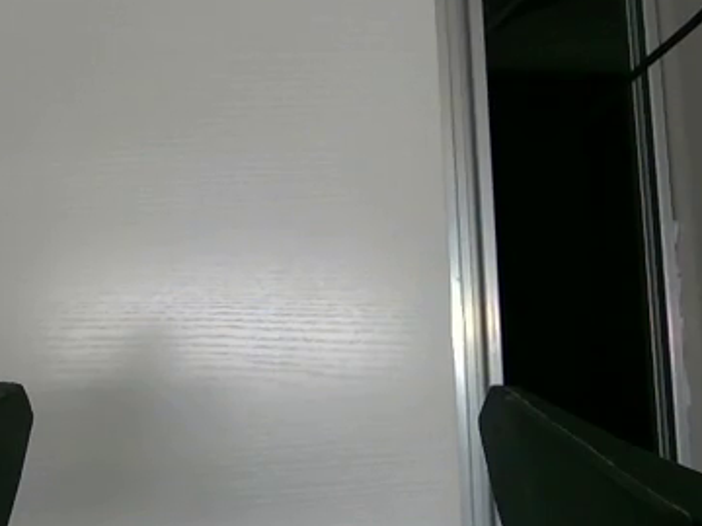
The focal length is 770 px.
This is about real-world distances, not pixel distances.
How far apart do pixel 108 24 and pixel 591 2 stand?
36.7 cm

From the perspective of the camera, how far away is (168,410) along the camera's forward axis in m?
0.433

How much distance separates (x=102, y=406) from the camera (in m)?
0.423

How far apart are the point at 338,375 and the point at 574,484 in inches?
14.10

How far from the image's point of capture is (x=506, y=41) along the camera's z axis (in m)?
0.566

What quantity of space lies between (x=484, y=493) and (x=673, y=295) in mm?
215

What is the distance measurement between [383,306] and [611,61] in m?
0.288

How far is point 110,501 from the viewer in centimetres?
41.9

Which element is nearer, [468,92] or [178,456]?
[178,456]

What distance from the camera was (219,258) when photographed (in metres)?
0.450

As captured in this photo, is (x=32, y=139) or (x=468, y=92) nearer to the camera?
(x=32, y=139)

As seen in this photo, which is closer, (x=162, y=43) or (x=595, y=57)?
(x=162, y=43)

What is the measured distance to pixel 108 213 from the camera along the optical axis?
0.436 meters

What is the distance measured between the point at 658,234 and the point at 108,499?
432 millimetres

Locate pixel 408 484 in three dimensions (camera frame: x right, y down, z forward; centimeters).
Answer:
(3.4, 13.4, 46.5)

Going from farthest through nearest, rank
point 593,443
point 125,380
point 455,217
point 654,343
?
point 654,343 → point 455,217 → point 125,380 → point 593,443

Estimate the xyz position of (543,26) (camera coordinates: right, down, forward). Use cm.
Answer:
(13.8, -17.3, 58.5)

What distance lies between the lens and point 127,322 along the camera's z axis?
1.417ft

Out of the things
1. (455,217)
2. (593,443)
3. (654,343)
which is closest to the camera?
(593,443)

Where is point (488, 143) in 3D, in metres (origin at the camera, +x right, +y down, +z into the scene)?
(0.091, -0.080, 0.535)

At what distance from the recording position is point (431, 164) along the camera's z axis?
0.490 metres

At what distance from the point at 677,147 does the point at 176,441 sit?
0.425 m

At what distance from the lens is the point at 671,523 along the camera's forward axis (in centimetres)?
8.3
